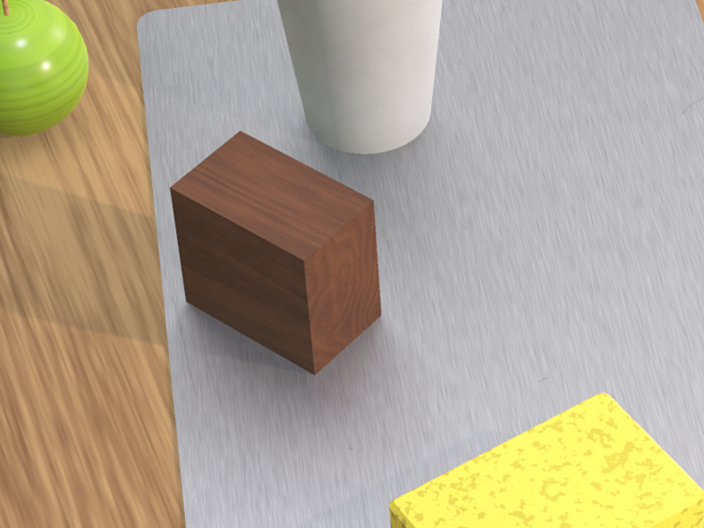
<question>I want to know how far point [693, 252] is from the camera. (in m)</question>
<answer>around 1.132 m</answer>
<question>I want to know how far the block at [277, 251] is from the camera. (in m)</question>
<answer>around 1.055 m</answer>
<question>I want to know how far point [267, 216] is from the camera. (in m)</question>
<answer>around 1.066 m</answer>
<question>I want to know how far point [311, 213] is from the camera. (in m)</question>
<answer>around 1.065 m</answer>
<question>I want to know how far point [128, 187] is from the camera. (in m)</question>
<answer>around 1.183 m</answer>
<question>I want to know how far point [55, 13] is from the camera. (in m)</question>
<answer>around 1.190 m</answer>
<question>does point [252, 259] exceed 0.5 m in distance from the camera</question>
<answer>yes</answer>
